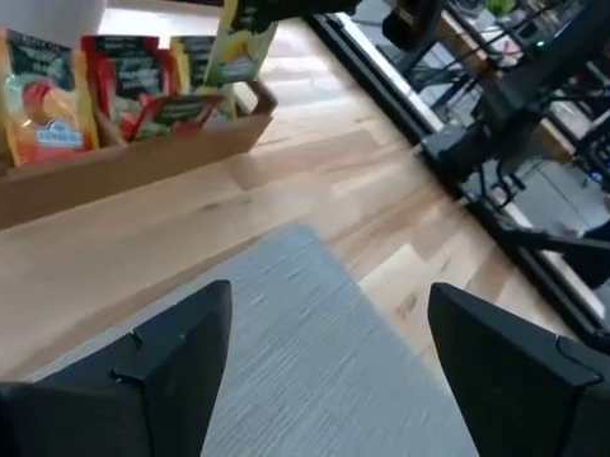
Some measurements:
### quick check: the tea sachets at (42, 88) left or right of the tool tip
Left

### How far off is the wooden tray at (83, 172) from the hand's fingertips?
22.1cm

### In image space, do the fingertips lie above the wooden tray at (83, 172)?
No

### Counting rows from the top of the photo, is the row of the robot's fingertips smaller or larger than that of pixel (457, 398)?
Smaller

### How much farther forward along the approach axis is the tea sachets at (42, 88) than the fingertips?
16.0cm

